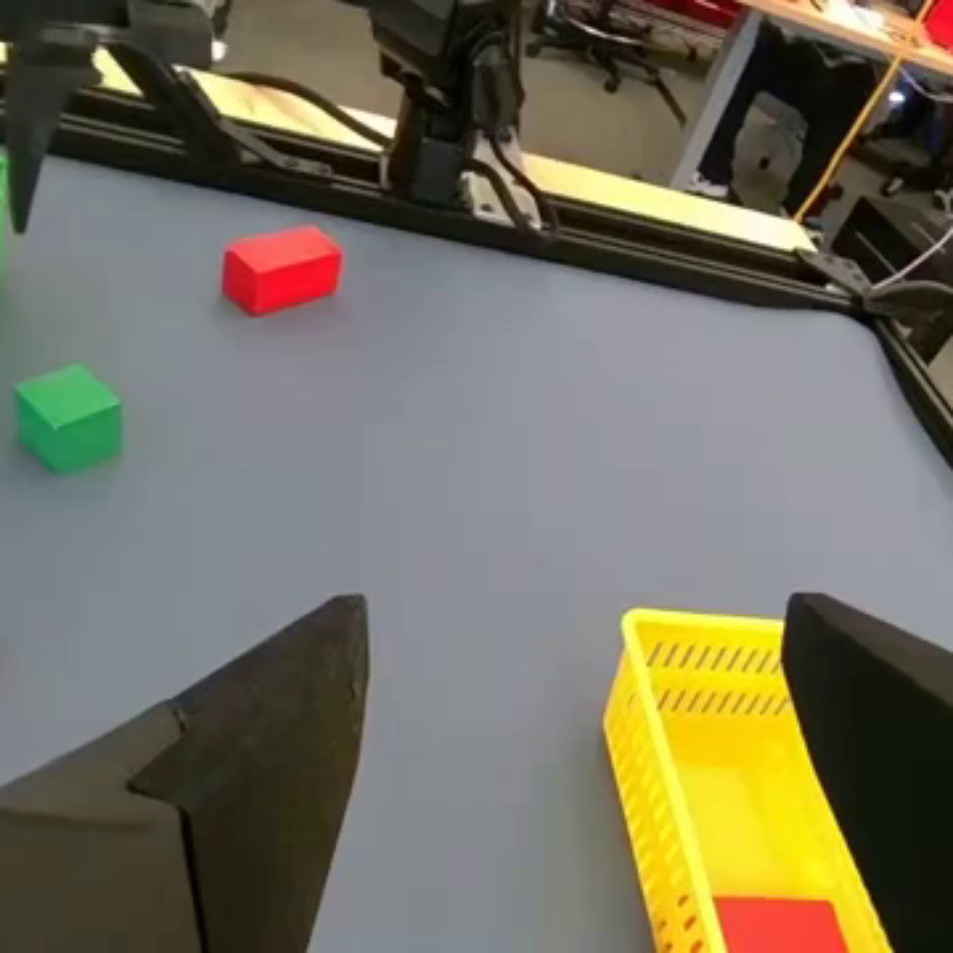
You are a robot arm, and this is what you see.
The side-to-side move that centers the gripper on the yellow basket seen at [705, 716] is 3.0 inches right.
The along-axis distance from the fingertips to the yellow basket seen at [705, 716] works out to 7.7 inches.
In the wrist view, the vertical jog that puts the tool tip in line with the yellow basket seen at [705, 716] is 6.1 inches down.
